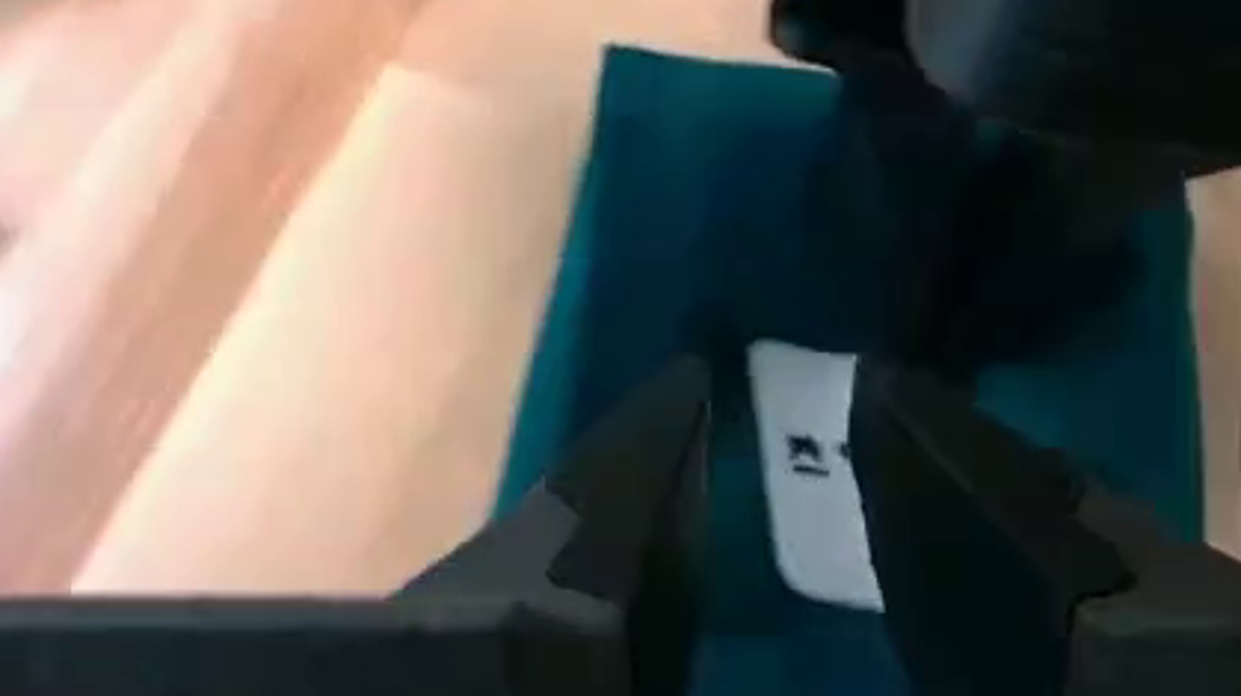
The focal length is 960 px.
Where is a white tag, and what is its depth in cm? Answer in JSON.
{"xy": [801, 380], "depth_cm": 16.4}
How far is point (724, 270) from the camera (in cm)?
17.2
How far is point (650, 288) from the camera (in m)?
0.170
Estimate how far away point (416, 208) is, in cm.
18.9
